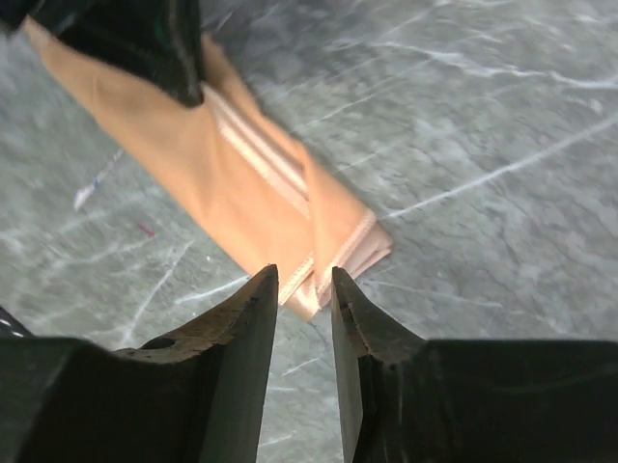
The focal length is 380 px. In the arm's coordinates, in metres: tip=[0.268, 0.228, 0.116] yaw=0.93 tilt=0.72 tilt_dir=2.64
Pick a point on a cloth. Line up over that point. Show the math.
Cloth: at (247, 180)
Going straight down, the gripper lands at: (323, 240)
Error right in the image ~ -0.048 m
Error up in the image ~ 0.033 m
Image right, in the arm's axes = (cos(yaw), sin(yaw)) = (cos(0.93), sin(0.93)) = (0.598, 0.802)
Image up, in the arm's axes = (-sin(yaw), cos(yaw)) = (-0.802, 0.598)
Move = error right * image right + error up * image up = -0.048 * (0.598, 0.802) + 0.033 * (-0.802, 0.598) = (-0.055, -0.019) m
New position = tip + move = (0.268, 0.228) + (-0.055, -0.019) = (0.213, 0.209) m
Length of the move = sqrt((-0.055)**2 + (-0.019)**2) = 0.058 m
Lined up before moving (within 0.02 m)? 0.058 >= 0.02, so no
